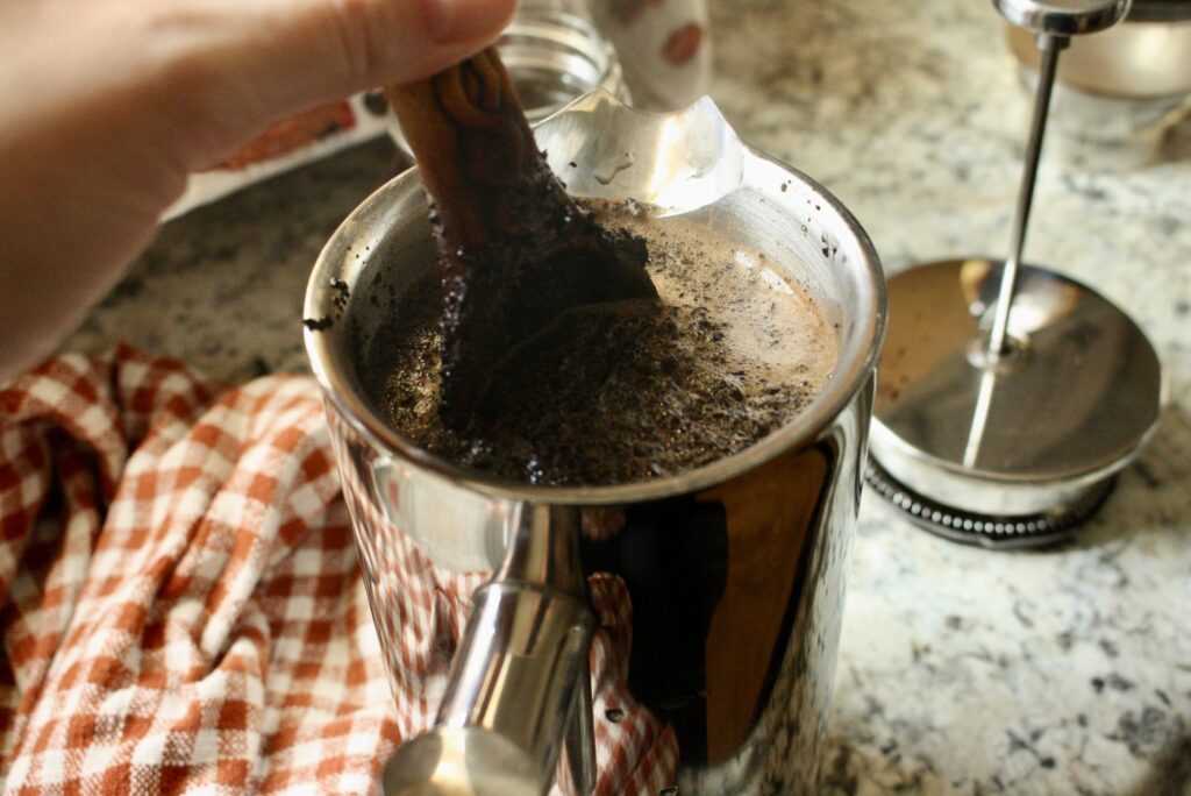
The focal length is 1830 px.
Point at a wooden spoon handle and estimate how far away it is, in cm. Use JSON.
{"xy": [470, 146], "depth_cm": 37.8}
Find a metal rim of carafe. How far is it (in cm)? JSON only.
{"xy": [633, 490], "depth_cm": 34.0}
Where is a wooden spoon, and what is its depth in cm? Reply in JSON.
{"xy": [500, 227], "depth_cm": 39.0}
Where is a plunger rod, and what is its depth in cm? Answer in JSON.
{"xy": [1025, 191], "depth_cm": 56.4}
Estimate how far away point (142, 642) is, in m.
0.518
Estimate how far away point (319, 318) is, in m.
0.381
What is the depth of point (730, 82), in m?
0.754
